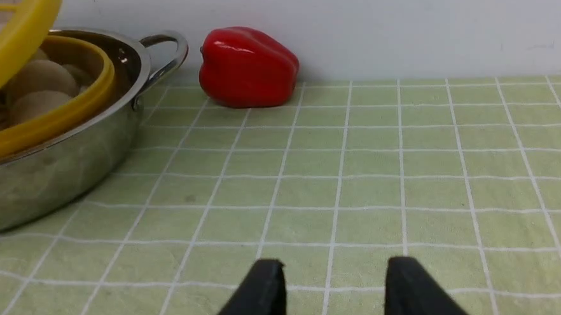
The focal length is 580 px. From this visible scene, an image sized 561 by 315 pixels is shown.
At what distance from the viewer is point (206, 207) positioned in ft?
1.420

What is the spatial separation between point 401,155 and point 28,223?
287mm

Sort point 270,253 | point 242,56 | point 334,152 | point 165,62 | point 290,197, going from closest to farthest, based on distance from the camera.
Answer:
point 270,253 → point 290,197 → point 334,152 → point 242,56 → point 165,62

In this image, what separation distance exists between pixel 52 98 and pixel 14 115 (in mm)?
30

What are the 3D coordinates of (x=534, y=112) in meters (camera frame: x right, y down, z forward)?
(0.225, -0.040, 0.500)

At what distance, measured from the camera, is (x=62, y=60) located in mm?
535

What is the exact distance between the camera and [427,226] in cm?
38.4

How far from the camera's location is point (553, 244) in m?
0.354

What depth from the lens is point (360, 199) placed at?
1.375 feet

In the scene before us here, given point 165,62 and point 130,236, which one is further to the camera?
point 165,62

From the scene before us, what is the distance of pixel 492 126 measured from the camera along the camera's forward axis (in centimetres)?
48.8

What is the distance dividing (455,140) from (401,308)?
0.401m

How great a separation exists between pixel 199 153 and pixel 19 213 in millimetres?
147

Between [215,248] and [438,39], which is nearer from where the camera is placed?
[215,248]

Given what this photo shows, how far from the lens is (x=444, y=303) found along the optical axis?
0.305ft

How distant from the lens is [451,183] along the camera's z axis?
42.2 centimetres

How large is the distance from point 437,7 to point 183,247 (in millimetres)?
329

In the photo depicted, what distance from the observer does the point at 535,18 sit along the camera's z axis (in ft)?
1.745

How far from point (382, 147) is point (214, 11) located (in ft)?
0.738

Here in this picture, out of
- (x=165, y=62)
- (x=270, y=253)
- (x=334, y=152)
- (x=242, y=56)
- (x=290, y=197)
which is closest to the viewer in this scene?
(x=270, y=253)

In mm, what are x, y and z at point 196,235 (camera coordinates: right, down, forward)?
(-58, 54, 404)

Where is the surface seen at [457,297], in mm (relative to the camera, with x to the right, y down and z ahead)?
(101, 80, 326)
